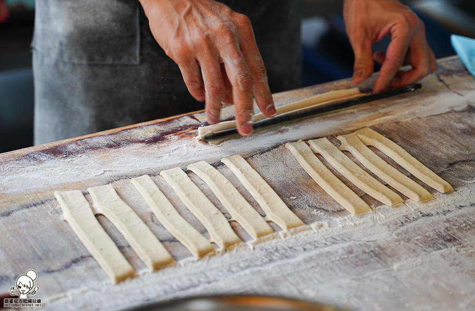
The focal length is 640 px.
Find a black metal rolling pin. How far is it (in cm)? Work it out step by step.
Position in the image: (317, 110)
Edges: (201, 139), (421, 86)
Span in pixels = √((421 - 201)² + (139 - 86)²) = 226 px
True span ≈ 21.6 cm
Distance from the camera = focal length × true span / span in pixels = 640 × 21.6 / 226 = 61.2 cm
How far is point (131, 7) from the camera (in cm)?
62.2
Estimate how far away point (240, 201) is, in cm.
49.3
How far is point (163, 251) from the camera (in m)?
0.451
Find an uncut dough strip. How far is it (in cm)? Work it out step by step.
Position in the image: (286, 108)
Edges: (198, 132), (364, 94)
Span in pixels = √((364 - 198)² + (132 - 94)²) = 170 px
True span ≈ 16.5 cm
Distance from the camera = focal length × true span / span in pixels = 640 × 16.5 / 170 = 62.1 cm
